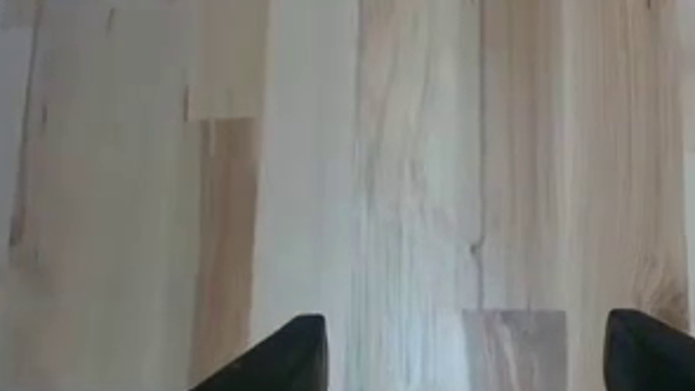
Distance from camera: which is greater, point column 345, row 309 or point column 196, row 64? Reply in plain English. It would be point column 196, row 64.
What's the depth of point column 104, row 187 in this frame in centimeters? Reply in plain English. It's about 36.6 centimeters away.
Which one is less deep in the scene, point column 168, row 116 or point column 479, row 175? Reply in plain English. Point column 479, row 175 is nearer.
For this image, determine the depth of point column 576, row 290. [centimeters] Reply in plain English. Close to 28.3 centimeters.
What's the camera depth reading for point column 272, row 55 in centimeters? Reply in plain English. Point column 272, row 55 sits about 34.9 centimeters away.
